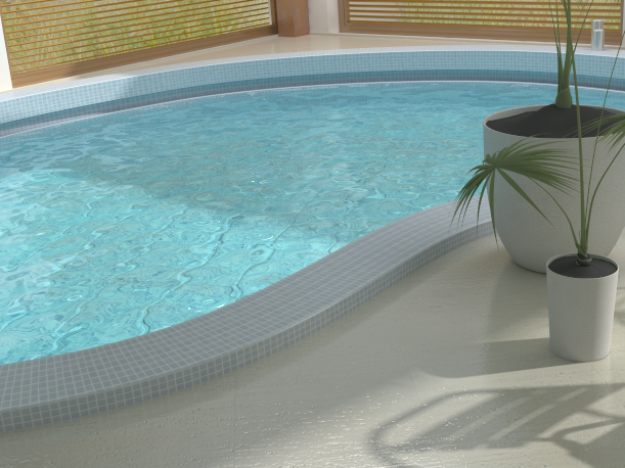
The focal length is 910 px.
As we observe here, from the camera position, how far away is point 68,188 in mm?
6688

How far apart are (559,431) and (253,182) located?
4023 millimetres

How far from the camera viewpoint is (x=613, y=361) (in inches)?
126

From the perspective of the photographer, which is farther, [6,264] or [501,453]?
[6,264]

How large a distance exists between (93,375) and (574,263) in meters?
1.73

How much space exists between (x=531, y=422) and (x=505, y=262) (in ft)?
4.44

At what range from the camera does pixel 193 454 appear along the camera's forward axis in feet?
9.29

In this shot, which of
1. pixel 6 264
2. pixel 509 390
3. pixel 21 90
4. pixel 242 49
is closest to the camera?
pixel 509 390

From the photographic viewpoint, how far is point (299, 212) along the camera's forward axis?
5818 mm

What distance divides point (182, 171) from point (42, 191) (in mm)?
1038

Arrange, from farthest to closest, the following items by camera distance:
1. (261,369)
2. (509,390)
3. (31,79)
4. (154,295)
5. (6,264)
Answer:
(31,79)
(6,264)
(154,295)
(261,369)
(509,390)

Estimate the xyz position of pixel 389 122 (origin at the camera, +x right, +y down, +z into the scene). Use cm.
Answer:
(68, -100, 805)

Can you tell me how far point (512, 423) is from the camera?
2869 millimetres

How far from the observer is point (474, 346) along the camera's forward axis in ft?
11.1

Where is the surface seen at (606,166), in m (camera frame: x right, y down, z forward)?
(1.19, -0.28, 3.66)

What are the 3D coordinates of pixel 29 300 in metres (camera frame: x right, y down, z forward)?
(-1.47, 0.35, 4.73)

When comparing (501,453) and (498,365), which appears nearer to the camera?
(501,453)

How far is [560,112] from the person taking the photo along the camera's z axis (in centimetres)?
381

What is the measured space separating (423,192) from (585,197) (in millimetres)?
2377

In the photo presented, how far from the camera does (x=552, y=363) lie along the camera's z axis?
3215 mm

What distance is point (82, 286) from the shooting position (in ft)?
16.0

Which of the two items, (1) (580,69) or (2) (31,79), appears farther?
(2) (31,79)

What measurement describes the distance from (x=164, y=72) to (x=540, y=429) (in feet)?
24.1
